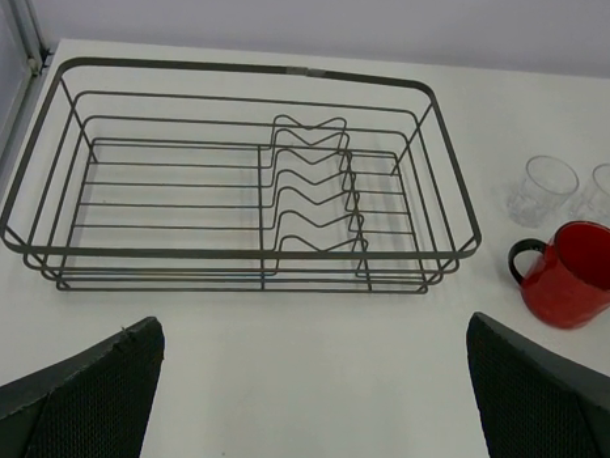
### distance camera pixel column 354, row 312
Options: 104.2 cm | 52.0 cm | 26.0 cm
52.0 cm

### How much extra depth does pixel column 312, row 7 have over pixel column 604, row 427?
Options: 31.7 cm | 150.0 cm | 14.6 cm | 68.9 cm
68.9 cm

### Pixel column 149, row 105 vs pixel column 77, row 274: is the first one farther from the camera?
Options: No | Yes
Yes

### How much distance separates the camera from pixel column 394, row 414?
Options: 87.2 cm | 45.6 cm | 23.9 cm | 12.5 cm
45.6 cm

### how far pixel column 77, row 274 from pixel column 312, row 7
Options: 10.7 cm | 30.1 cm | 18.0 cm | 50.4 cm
50.4 cm

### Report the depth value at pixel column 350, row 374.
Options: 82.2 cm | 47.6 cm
47.6 cm

